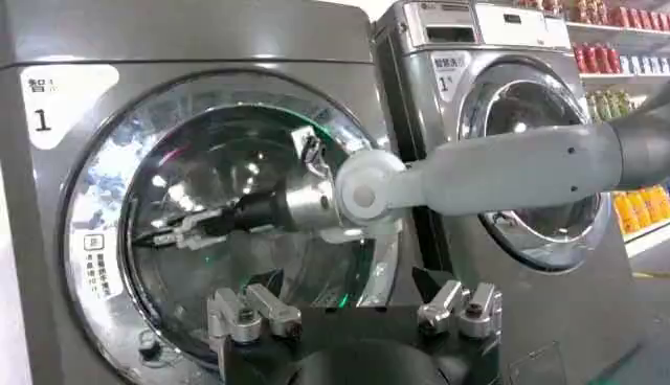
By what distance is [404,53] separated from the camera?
78.4 cm

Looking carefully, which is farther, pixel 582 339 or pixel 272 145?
pixel 582 339

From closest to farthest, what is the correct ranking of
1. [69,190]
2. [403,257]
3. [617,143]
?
[617,143]
[69,190]
[403,257]

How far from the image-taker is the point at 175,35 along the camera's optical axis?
0.583m

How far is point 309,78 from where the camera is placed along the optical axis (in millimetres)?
689

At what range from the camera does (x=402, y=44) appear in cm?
78.6

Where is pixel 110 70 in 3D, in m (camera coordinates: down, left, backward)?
(-0.189, 0.344, -0.530)

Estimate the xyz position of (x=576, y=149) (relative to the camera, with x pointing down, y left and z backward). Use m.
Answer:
(-0.041, -0.227, -0.319)

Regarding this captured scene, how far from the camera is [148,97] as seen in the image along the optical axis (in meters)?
0.543

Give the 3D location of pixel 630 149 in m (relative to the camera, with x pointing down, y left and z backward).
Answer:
(-0.040, -0.274, -0.315)

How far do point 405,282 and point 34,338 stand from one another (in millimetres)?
599

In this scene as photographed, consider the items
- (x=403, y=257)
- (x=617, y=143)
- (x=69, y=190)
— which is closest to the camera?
(x=617, y=143)

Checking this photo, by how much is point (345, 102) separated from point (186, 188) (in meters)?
0.357

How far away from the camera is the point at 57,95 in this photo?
49.8cm

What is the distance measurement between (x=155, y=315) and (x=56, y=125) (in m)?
0.312

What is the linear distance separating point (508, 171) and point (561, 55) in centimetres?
89.4

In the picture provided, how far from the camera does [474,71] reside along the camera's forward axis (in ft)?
2.700

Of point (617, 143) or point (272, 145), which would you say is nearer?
point (617, 143)

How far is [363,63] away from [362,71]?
0.88 inches

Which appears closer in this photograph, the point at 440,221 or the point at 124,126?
the point at 124,126

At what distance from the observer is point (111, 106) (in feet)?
1.715

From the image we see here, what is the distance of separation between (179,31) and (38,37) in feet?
0.637

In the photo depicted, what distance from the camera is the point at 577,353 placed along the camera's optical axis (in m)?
0.872
